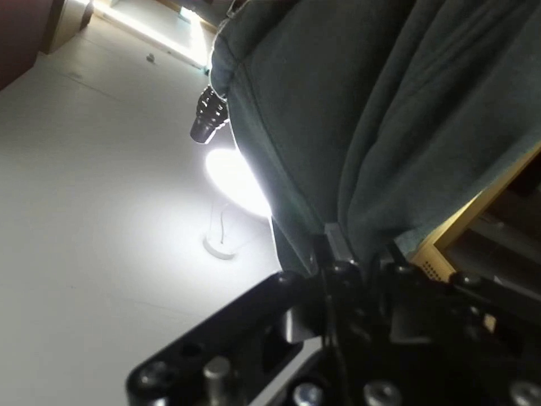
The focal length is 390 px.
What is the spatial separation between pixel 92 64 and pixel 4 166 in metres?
2.027

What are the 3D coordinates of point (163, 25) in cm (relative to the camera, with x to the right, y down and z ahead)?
(-171.6, -286.7, 624.1)

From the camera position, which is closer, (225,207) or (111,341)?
(111,341)

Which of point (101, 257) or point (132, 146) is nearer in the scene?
point (101, 257)

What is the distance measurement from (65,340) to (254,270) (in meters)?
1.069

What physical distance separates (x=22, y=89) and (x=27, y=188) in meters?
1.073

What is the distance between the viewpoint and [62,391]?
1.161 meters

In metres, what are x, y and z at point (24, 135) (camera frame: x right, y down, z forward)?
(-1.323, -0.366, 2.100)

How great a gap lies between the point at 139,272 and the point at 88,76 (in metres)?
2.231

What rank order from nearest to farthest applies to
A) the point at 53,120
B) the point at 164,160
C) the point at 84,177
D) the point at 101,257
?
the point at 101,257
the point at 84,177
the point at 53,120
the point at 164,160

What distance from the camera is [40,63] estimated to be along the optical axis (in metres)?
2.948

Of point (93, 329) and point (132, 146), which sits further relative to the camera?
point (132, 146)

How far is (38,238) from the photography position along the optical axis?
5.173 ft

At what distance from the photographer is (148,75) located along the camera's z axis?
4119 millimetres

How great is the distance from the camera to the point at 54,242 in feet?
5.270

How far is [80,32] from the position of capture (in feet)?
13.512

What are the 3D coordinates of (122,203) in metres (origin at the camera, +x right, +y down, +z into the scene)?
(-0.785, 0.001, 2.064)

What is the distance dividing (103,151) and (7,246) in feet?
3.375

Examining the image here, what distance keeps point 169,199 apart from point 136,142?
0.636 metres

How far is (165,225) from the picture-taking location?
2.095 meters

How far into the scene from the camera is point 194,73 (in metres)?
5.333

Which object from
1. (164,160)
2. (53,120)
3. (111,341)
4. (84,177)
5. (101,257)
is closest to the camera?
(111,341)

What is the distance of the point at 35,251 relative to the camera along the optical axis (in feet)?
4.980
